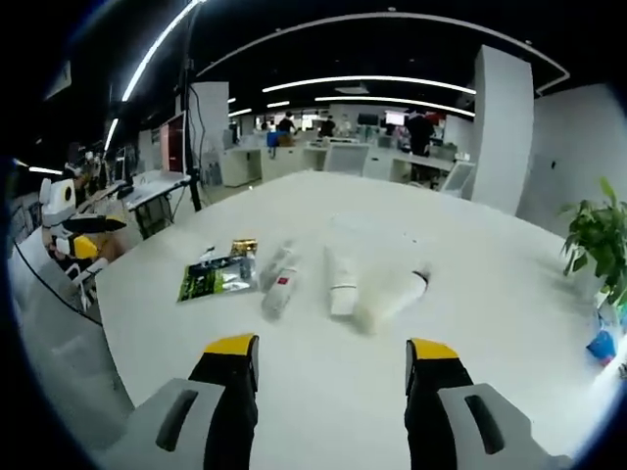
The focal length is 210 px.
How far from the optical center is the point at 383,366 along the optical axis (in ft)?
0.715

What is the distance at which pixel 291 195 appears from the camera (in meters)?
0.773

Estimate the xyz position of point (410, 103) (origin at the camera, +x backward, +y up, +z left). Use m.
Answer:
(-4.275, 3.789, -2.265)

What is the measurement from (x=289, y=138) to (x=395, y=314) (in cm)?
316.9

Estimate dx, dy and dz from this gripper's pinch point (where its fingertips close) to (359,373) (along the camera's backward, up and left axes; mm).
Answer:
(-84, -100, -28)

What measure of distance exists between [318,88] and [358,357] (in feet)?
19.778

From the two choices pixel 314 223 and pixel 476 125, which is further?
pixel 476 125

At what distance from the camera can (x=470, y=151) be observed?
2342 millimetres

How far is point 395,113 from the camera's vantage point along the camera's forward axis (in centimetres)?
443.6

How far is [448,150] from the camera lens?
9.610 ft

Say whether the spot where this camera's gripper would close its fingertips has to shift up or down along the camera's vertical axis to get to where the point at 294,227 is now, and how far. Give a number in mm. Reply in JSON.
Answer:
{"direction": "up", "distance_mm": 98}

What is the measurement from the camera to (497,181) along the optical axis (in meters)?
1.945

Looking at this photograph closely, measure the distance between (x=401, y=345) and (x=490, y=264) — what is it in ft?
1.143

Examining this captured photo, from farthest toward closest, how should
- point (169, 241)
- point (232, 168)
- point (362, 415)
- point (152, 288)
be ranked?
point (232, 168)
point (169, 241)
point (152, 288)
point (362, 415)

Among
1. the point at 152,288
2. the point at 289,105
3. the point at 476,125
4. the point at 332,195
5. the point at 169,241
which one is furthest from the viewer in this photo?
the point at 289,105

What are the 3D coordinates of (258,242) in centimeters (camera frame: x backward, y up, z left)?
(-47.1, 0.4, 16.2)

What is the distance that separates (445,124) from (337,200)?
5.514 metres

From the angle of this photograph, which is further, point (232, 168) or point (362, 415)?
point (232, 168)

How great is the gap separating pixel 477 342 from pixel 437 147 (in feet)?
12.469

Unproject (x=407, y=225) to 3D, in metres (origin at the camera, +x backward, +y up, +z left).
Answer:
(-0.559, 0.053, -0.230)

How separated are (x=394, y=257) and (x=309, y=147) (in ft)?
8.619

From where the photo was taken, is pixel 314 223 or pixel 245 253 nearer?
pixel 245 253

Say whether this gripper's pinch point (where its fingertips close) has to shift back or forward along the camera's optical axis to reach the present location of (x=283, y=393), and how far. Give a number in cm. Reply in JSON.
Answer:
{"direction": "forward", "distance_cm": 5.9}

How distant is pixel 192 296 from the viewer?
1.000 ft

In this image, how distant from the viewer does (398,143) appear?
3.523 meters

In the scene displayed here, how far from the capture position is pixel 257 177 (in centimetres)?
401.6

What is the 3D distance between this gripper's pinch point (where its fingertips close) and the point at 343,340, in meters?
0.148
